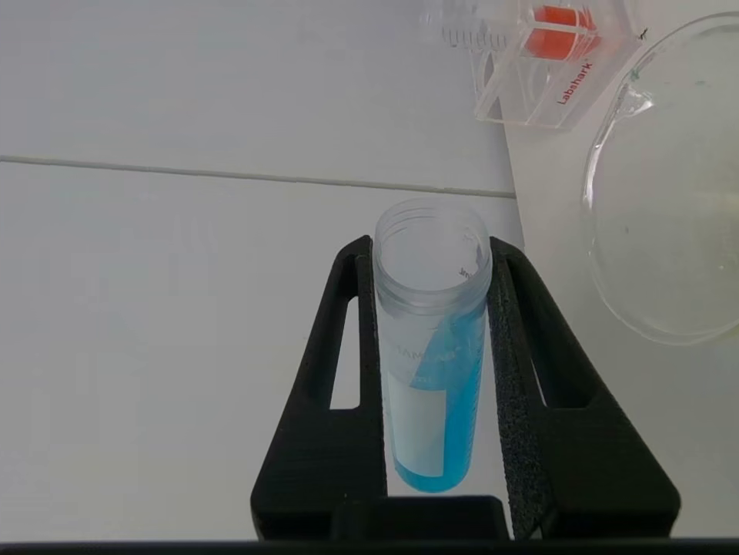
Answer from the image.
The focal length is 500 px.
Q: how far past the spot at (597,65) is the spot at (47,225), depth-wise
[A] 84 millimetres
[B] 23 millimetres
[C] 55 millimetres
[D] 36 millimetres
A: A
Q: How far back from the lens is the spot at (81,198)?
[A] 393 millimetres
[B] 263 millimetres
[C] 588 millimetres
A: A
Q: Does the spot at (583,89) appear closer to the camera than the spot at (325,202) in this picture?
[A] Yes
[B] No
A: A
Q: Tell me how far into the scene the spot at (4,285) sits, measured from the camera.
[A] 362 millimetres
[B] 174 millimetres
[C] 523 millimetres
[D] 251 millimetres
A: A
